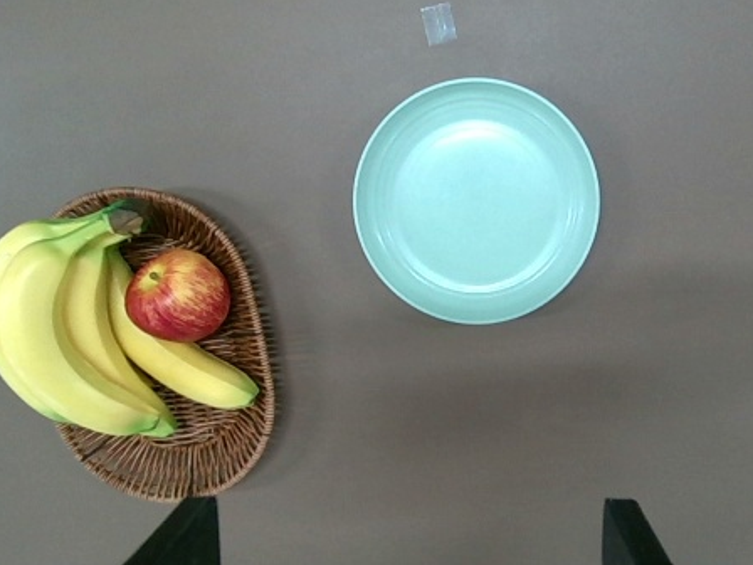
- Would the brown wicker basket seen at (215, 444) be on the right or left hand side of a person looking over the camera's shoulder? Format: JSON
- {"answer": "left"}
- Where, left or right, would the brown wicker basket seen at (215, 444) be in a left-right mirrored copy of the picture? Format: JSON
- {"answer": "right"}
